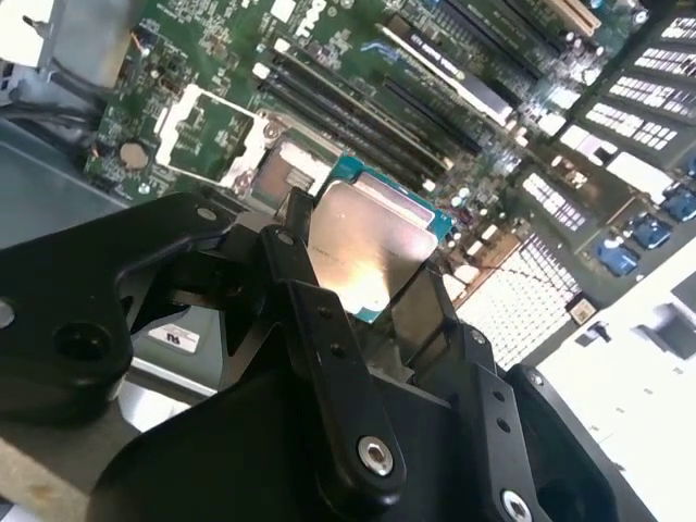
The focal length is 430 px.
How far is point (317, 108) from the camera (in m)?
0.31
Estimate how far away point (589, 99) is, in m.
0.31
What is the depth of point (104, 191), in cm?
33.8
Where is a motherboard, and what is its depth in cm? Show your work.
Location: (243, 97)
Endpoints: (106, 110), (563, 110)
Size in the image = 563 − 106 = 457 px
Physical size ≈ 33.5 cm
Distance = focal length × physical size ÷ size in the image = 430 × 33.5 ÷ 457 = 31.5 cm
